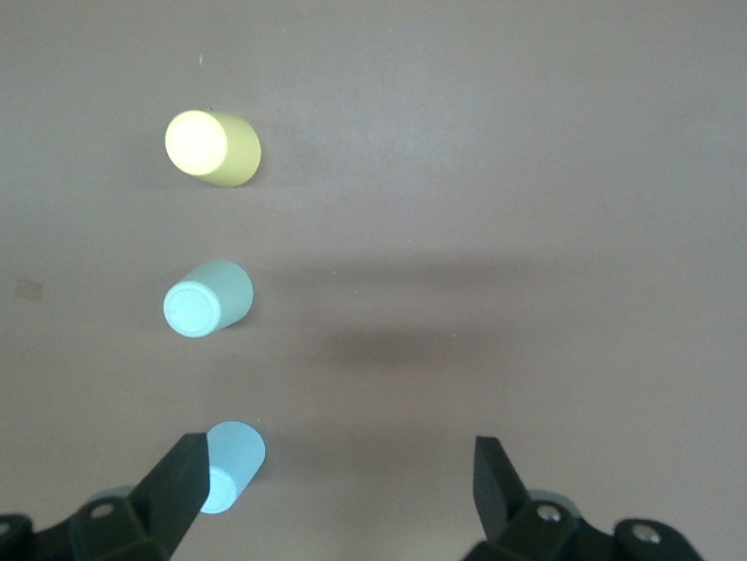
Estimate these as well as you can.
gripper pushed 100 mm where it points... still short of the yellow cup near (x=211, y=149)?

yes

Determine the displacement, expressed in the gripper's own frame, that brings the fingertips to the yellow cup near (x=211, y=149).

In the tool frame, the offset from the fingertips to the yellow cup near (x=211, y=149) is 0.134 m left, 0.150 m up and 0.260 m forward.

